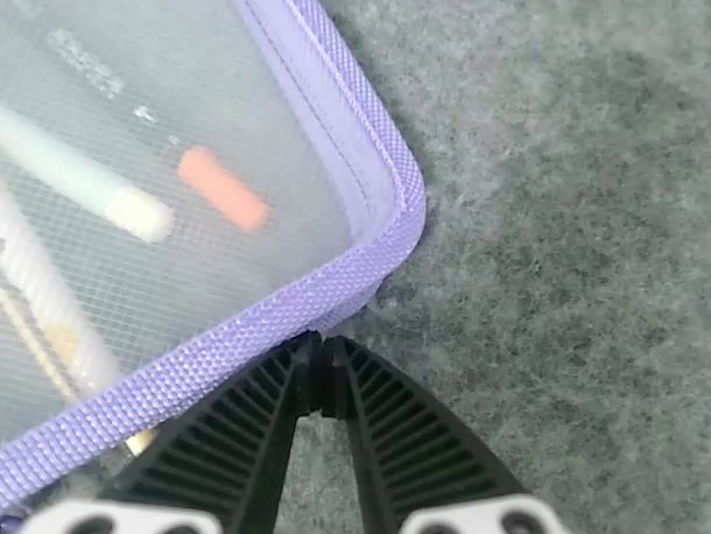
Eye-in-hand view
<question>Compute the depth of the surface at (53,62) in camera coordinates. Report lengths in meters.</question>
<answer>0.138 meters</answer>
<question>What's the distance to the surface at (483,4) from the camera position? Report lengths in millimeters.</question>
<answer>151 millimeters</answer>
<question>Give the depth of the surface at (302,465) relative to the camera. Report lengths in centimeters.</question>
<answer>13.5 centimeters</answer>
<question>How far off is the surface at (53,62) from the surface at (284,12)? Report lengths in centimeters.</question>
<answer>6.2 centimeters</answer>
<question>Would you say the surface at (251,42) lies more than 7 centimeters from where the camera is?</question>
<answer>Yes</answer>
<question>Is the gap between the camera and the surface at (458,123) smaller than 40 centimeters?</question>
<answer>Yes</answer>
